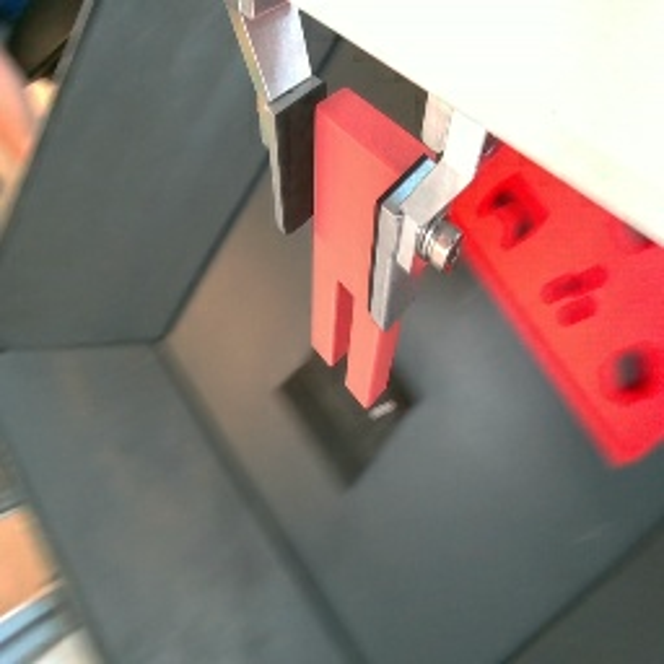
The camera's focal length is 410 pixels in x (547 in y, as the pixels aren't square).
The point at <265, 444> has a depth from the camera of 521 millimeters.
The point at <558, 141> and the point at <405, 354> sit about 389 millimeters from each other.
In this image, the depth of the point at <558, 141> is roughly 66 millimeters.
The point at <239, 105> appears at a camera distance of 470 millimeters.
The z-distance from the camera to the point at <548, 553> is 403 millimeters.
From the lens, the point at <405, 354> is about 450 millimeters away.
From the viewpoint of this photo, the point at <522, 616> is 413 millimeters away.
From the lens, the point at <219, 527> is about 503 millimeters away.
